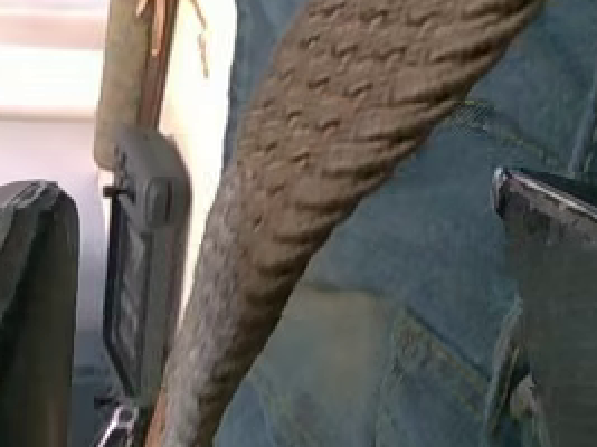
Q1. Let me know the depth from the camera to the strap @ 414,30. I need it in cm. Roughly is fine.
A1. 7

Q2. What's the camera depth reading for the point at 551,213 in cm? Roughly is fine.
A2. 9

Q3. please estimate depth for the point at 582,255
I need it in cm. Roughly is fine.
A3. 8

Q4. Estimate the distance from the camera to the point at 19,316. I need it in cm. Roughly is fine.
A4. 7

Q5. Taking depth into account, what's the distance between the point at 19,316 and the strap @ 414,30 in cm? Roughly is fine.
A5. 4

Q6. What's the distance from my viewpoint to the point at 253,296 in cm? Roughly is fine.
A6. 9

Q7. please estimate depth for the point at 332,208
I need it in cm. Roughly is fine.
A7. 8

